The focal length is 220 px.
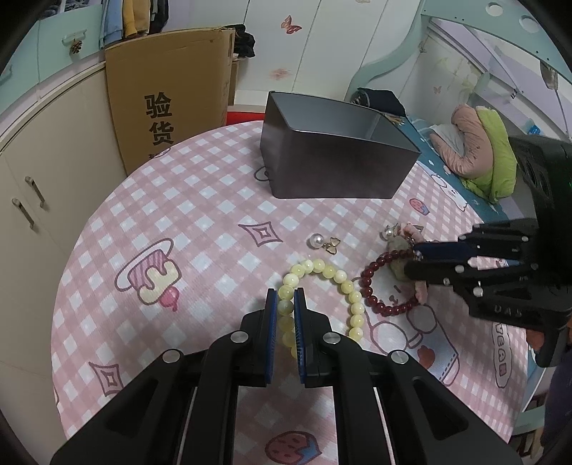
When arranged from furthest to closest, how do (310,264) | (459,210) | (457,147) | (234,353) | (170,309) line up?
(457,147) > (459,210) > (310,264) > (170,309) > (234,353)

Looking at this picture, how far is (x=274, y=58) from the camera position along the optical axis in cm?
105.0

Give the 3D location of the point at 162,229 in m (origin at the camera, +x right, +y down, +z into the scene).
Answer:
(-0.098, -0.008, 0.154)

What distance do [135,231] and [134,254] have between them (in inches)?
0.83

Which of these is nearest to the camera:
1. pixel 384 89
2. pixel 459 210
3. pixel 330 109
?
pixel 330 109

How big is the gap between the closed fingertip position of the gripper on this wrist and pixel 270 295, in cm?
2.0

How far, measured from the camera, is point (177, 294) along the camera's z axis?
0.129m

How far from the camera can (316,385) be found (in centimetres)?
6.7

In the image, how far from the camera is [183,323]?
0.393ft

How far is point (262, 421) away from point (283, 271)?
10.3cm

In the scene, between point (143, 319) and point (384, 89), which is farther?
point (384, 89)

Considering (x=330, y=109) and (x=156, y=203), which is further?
(x=330, y=109)

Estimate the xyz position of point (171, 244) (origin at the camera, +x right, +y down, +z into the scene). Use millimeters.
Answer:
(-86, 4, 149)

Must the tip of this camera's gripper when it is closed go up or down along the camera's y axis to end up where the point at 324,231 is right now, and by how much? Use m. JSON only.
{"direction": "up", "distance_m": 0.042}

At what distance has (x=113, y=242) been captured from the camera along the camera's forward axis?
13.7 centimetres

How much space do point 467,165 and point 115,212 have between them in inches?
62.76

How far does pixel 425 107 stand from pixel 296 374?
2057 millimetres

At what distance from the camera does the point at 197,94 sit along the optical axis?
1.951ft

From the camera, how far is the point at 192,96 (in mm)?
596

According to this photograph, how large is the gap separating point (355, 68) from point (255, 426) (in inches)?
67.56

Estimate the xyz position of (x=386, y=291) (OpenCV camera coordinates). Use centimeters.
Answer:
(8.0, 4.2, 16.3)

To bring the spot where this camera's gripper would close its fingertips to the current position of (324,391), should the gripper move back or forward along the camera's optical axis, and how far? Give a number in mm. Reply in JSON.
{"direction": "back", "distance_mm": 18}

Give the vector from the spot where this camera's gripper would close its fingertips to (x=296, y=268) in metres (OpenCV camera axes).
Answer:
(0.006, -0.015, 0.021)

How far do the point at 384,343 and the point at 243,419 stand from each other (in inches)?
4.31

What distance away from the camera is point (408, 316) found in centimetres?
15.4

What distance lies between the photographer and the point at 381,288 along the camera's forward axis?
0.540ft

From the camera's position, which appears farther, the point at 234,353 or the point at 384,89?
the point at 384,89
